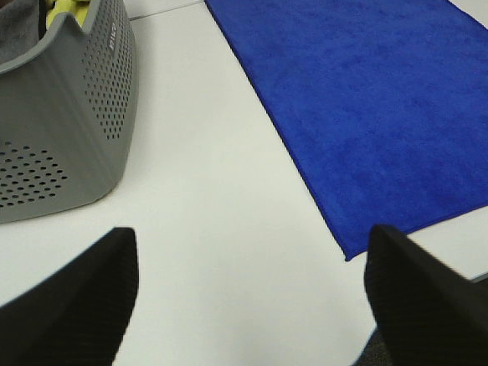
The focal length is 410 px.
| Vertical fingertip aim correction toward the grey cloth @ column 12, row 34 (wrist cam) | Up |
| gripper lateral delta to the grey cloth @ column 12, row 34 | 10.0 inches left |
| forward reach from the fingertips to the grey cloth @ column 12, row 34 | 14.5 inches |
